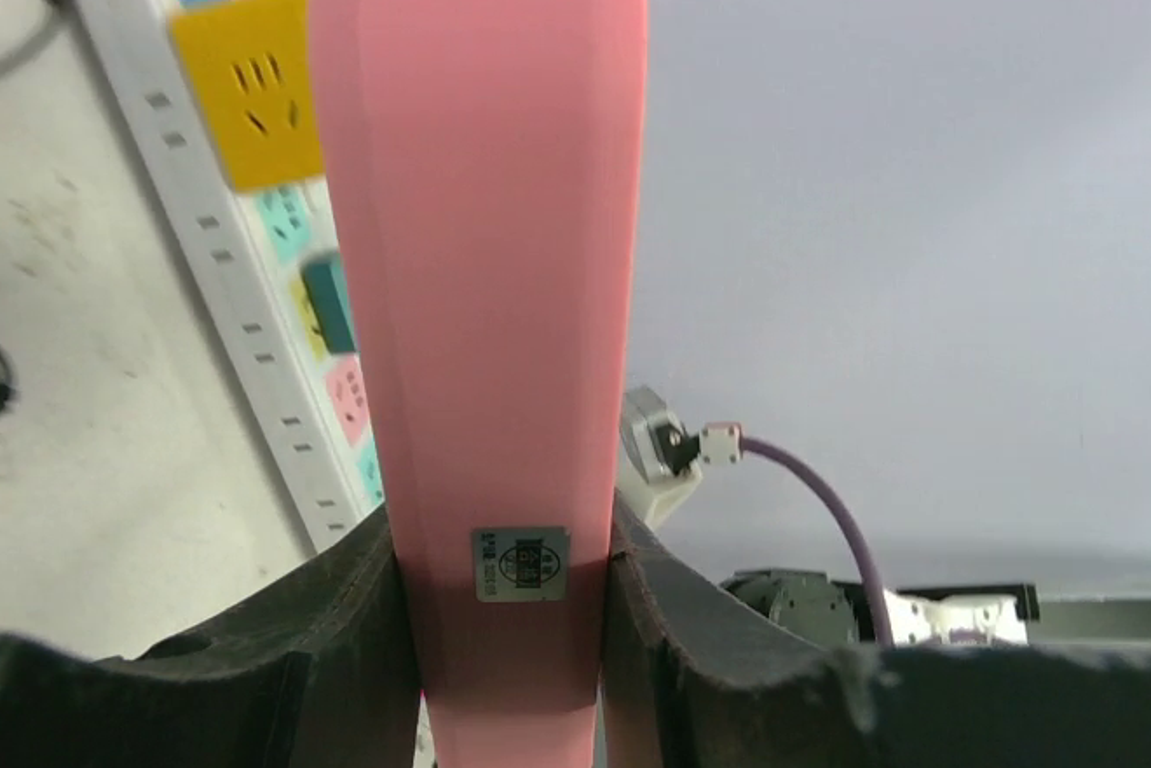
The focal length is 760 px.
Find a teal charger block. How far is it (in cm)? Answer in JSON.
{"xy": [323, 276], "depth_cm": 31.1}
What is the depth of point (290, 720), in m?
0.07
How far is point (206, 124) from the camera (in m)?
0.27
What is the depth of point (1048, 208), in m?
0.68
